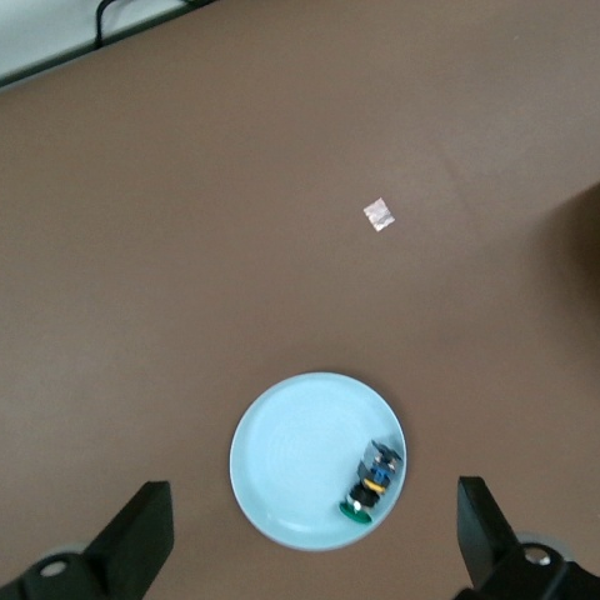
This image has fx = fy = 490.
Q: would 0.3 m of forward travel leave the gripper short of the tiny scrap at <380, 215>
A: Yes.
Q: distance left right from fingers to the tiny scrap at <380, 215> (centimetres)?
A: right 4.5
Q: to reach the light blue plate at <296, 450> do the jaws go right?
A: No.
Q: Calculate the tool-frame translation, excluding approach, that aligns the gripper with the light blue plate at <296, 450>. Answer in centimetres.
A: left 4.6; down 12.5
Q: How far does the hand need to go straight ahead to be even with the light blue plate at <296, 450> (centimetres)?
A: 34.6
